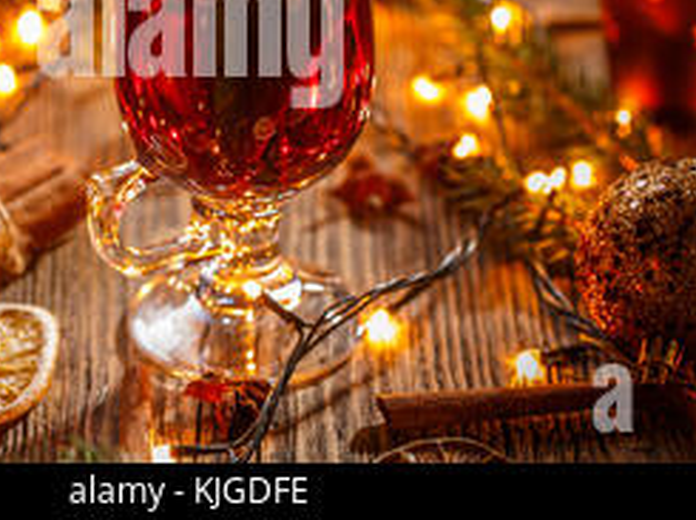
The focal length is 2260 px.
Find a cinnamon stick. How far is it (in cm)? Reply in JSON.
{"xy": [504, 404], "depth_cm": 59.3}
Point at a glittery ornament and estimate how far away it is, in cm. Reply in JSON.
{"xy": [680, 260], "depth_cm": 58.0}
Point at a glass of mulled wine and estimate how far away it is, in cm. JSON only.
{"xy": [231, 83], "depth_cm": 57.0}
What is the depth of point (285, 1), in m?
0.567
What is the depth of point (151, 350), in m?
0.622
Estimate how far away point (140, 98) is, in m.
0.590
